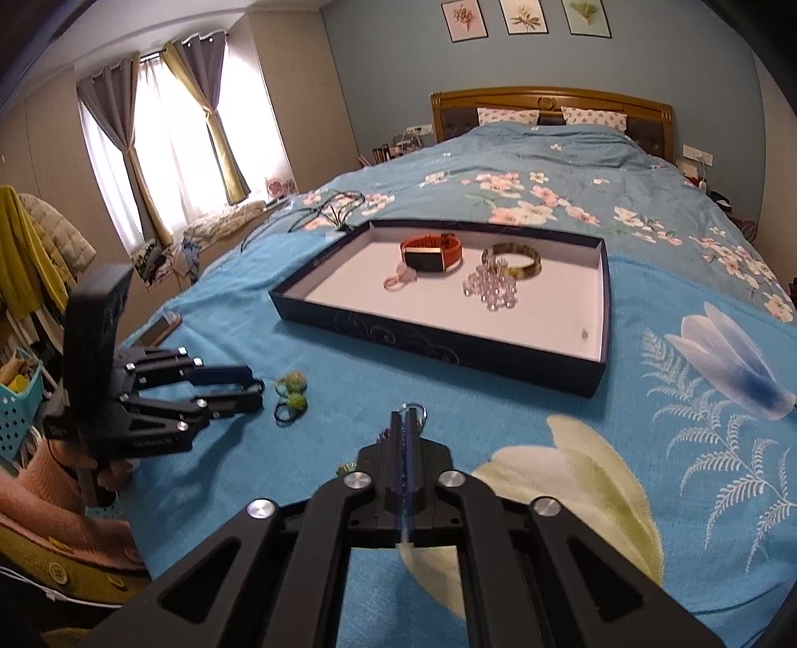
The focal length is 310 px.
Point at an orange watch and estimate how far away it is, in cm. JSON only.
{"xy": [427, 252], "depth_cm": 29.6}
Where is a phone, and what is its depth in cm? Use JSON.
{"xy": [170, 320], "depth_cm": 36.6}
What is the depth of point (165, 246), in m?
1.700
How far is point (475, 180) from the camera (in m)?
0.684
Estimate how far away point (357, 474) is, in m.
0.080
